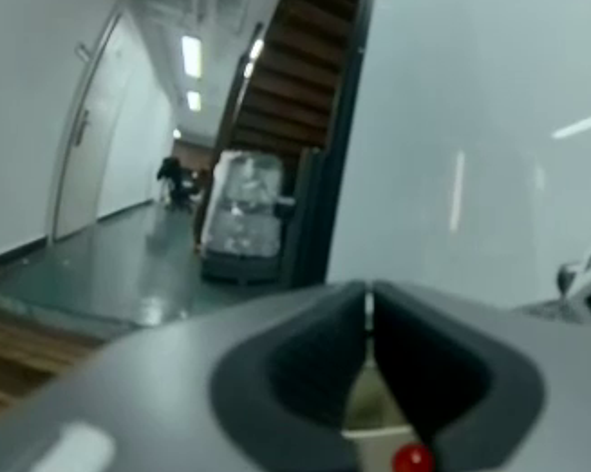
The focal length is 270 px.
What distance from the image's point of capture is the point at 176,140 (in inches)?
161.34

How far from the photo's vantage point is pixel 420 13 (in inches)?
9.17

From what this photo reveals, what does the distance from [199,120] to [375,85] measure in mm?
4317

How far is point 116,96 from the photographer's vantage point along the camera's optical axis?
8.351ft

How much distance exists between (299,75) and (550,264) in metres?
2.518

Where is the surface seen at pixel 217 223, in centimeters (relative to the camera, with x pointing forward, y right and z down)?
(241.5, -66.4, -9.3)

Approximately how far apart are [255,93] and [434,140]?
2.590 meters

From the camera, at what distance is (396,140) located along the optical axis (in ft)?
0.847

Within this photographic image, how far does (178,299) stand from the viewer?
82.23 inches

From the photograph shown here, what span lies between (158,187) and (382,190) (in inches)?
216.01

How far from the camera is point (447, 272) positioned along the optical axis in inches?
11.15

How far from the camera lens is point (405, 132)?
0.257 m

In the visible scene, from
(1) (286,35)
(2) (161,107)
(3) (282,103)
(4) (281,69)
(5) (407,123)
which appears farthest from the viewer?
(2) (161,107)

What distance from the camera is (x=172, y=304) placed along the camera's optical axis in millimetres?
2005

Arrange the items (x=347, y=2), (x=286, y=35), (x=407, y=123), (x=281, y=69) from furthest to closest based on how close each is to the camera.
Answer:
(x=281, y=69), (x=286, y=35), (x=347, y=2), (x=407, y=123)

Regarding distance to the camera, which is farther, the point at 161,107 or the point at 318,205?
the point at 161,107

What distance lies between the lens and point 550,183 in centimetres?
27.4

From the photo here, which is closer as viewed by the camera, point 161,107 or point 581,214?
point 581,214

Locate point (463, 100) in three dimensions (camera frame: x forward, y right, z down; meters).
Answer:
(0.252, 0.197, -0.154)

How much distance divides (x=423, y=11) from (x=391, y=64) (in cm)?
10.0

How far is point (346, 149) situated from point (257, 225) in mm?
2168

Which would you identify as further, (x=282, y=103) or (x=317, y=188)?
(x=282, y=103)

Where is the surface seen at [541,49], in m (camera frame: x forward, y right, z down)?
(0.239, 0.375, -0.267)
